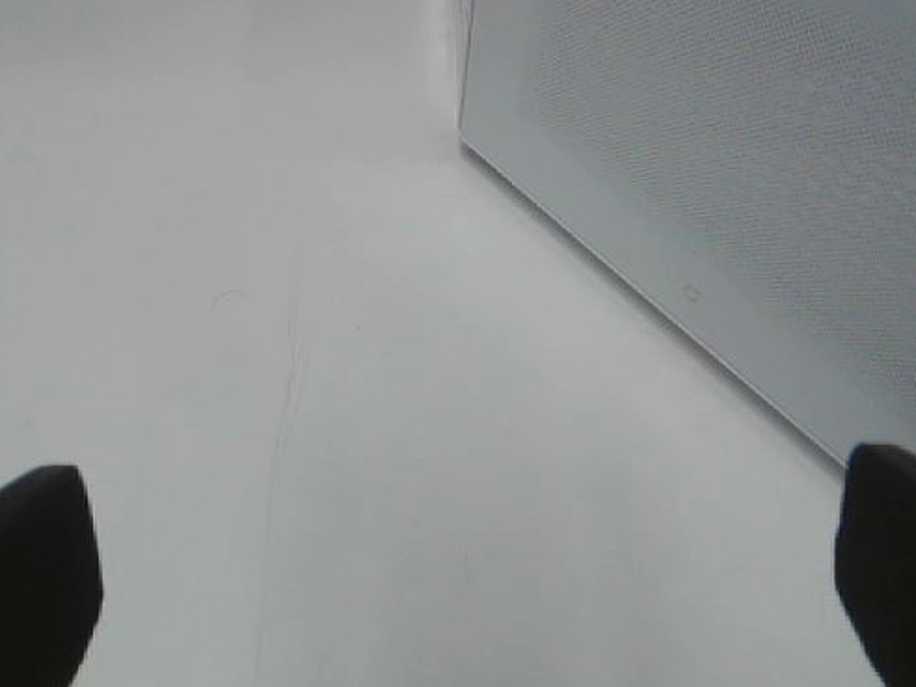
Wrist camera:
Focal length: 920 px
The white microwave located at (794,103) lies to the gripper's right.
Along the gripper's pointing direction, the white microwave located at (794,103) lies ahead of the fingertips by 0.258 meters.
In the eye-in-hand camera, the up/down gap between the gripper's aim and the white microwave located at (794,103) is 0.015 meters up.
